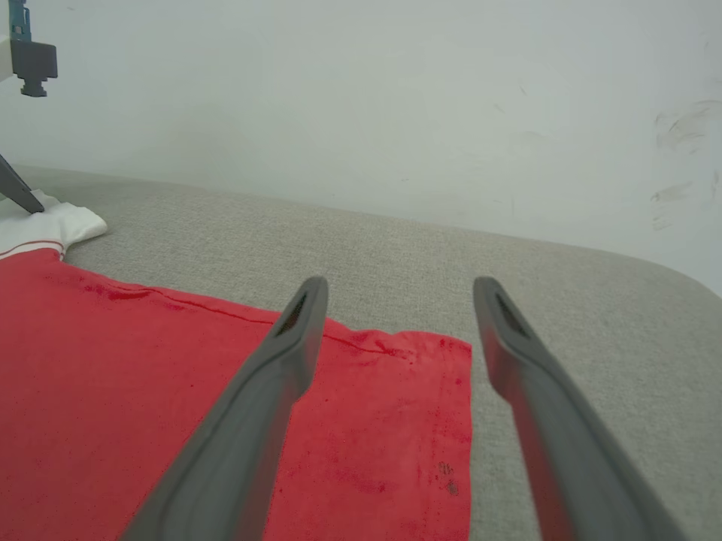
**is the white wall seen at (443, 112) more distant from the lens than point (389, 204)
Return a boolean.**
False

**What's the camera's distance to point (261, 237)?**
31.7 cm.

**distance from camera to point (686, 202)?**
45.6 cm.

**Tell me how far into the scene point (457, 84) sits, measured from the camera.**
44.8 cm.

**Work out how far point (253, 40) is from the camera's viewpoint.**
47.6 cm.

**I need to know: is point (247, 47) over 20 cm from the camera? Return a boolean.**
True

